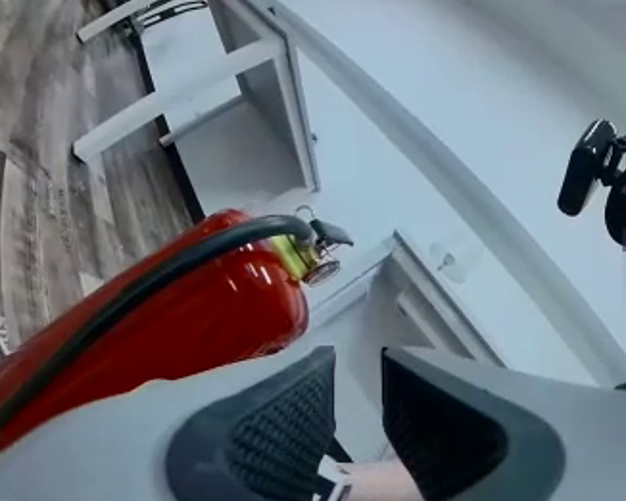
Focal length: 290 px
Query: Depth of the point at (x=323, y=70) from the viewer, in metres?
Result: 1.94
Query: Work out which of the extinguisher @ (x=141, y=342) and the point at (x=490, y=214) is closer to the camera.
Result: extinguisher @ (x=141, y=342)
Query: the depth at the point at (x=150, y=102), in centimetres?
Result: 72
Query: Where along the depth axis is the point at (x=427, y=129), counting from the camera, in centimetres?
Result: 149
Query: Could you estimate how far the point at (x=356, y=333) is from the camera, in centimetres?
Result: 134
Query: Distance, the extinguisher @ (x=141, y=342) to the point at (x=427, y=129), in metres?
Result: 1.69
